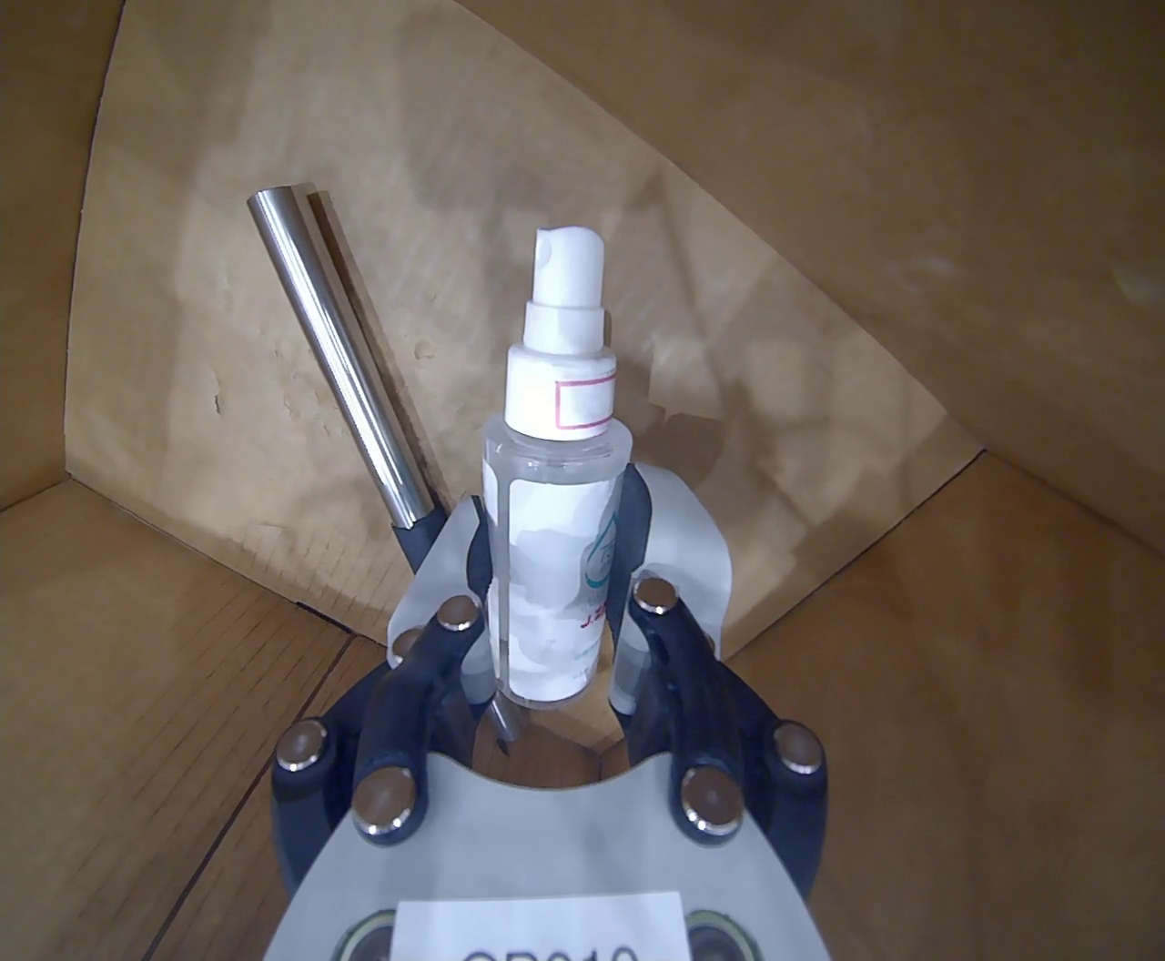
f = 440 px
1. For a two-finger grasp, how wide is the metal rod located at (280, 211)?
About 1.5 centimetres
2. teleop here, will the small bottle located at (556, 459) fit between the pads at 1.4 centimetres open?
No
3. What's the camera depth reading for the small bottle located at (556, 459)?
About 9.7 centimetres
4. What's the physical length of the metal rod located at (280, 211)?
About 10.9 centimetres
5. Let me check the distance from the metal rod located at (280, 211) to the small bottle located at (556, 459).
About 10.4 centimetres
